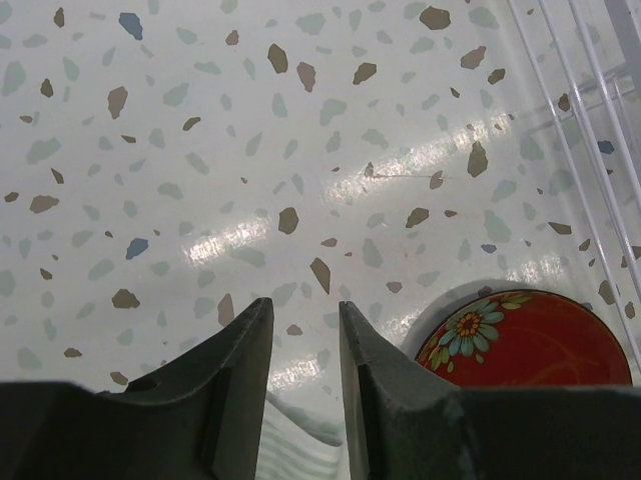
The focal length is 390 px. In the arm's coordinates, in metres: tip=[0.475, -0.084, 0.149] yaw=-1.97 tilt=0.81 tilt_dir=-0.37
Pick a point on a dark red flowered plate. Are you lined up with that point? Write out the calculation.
Dark red flowered plate: pixel (517, 337)
Spot straight below the gripper: (317, 271)
Gap right in the picture ≈ 0.144 m
Gap up in the picture ≈ -0.046 m
Picture right, in the arm's axes = (cos(yaw), sin(yaw)) = (cos(-1.97), sin(-1.97)) = (-0.389, -0.921)
Picture up, in the arm's axes = (-sin(yaw), cos(yaw)) = (0.921, -0.389)
Move = gap right × picture right + gap up × picture up = 0.144 × (-0.389, -0.921) + (-0.046) × (0.921, -0.389) = (-0.098, -0.115) m
Goal = tip + move = (0.475, -0.084) + (-0.098, -0.115) = (0.377, -0.199) m
Distance to move = √((-0.098)² + (-0.115)²) = 0.151 m
Lined up (within 0.02 m)? 0.151 ≥ 0.02, so no
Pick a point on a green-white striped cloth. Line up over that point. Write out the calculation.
Green-white striped cloth: pixel (290, 454)
Spot straight below the gripper: (317, 271)
Gap right in the picture ≈ -0.017 m
Gap up in the picture ≈ -0.130 m
Picture right, in the arm's axes = (cos(yaw), sin(yaw)) = (cos(-1.97), sin(-1.97)) = (-0.389, -0.921)
Picture up, in the arm's axes = (-sin(yaw), cos(yaw)) = (0.921, -0.389)
Move = gap right × picture right + gap up × picture up = -0.017 × (-0.389, -0.921) + (-0.130) × (0.921, -0.389) = (-0.113, 0.066) m
Goal = tip + move = (0.475, -0.084) + (-0.113, 0.066) = (0.362, -0.018) m
Distance to move = √((-0.113)² + 0.066²) = 0.131 m
Lined up to begin with (within 0.02 m)? 0.131 ≥ 0.02, so no
